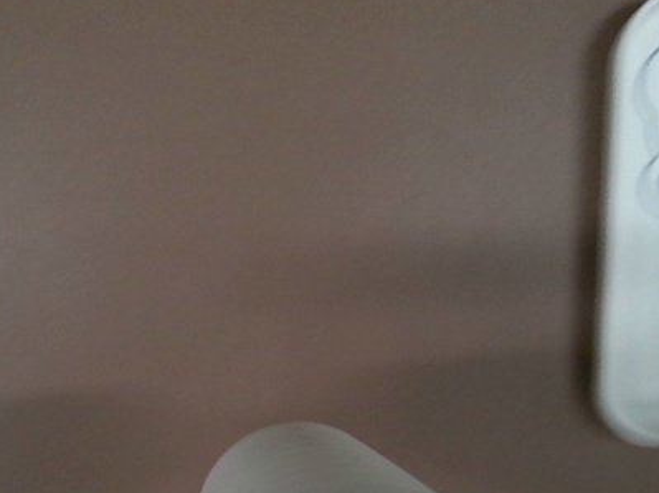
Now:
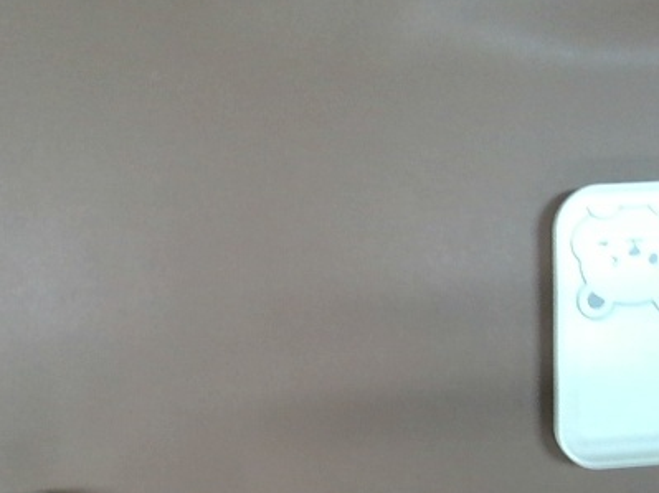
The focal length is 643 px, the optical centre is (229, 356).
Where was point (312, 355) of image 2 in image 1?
[222, 262]
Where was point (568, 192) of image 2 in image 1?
out of view
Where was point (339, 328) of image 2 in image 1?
[264, 220]
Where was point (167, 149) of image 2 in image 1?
out of view
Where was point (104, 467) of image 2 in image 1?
out of view
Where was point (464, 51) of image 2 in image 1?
out of view
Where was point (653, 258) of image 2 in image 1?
out of view
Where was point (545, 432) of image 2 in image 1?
[583, 387]
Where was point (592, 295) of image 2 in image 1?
out of view
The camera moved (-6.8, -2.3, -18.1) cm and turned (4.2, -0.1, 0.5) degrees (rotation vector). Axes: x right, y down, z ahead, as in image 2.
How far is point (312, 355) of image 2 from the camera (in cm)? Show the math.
Same point in image 1: (222, 262)
Lens distortion: small
Without the rotation = (222, 262) rotated by (-4.2, 0.1, -0.5) degrees = (223, 310)
Disparity in x = 223 - 312 = -89 px
Pixels from centre = 223 - 229 = -6 px
Depth = (focal length × move right - pixels from centre × move ahead) / disparity = (643 × (-6.8) - (-6) × (-18.1)) / (-89) = (-4372.4 - 108.6) / (-89) = -4481 / (-89) = 50.3 cm
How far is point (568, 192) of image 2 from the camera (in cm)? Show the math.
Same point in image 1: out of view, so can't triangulate
Depth by eye ≈ 49.6 cm
